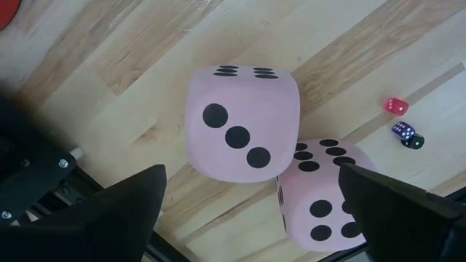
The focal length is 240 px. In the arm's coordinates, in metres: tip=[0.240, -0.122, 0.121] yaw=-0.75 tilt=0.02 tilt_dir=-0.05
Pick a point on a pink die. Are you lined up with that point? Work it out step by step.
Pink die: at (242, 116)
Where the gripper would land: (248, 134)
Error right in the image ~ -0.004 m
Error up in the image ~ 0.014 m
Image right, in the arm's axes = (cos(yaw), sin(yaw)) = (cos(-0.75), sin(-0.75)) = (0.732, -0.682)
Image up, in the arm's axes = (-sin(yaw), cos(yaw)) = (0.682, 0.732)
Move = error right * image right + error up * image up = -0.004 * (0.732, -0.682) + 0.014 * (0.682, 0.732) = (0.007, 0.013) m
New position = tip + move = (0.240, -0.122) + (0.007, 0.013) = (0.247, -0.109) m
Length of the move = sqrt(0.007**2 + 0.013**2) = 0.015 m
Lined up (within 0.02 m)? 0.015 < 0.02, so yes
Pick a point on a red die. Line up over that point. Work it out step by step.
Red die: at (397, 106)
Where the gripper would land: (248, 134)
Error right in the image ~ 0.147 m
Error up in the image ~ 0.004 m
Image right, in the arm's axes = (cos(yaw), sin(yaw)) = (cos(-0.75), sin(-0.75)) = (0.732, -0.682)
Image up, in the arm's axes = (-sin(yaw), cos(yaw)) = (0.682, 0.732)
Move = error right * image right + error up * image up = 0.147 * (0.732, -0.682) + 0.004 * (0.682, 0.732) = (0.110, -0.097) m
New position = tip + move = (0.240, -0.122) + (0.110, -0.097) = (0.350, -0.219) m
Length of the move = sqrt(0.110**2 + (-0.097)**2) = 0.147 m
Lined up before the move (within 0.02 m)? 0.147 >= 0.02, so no
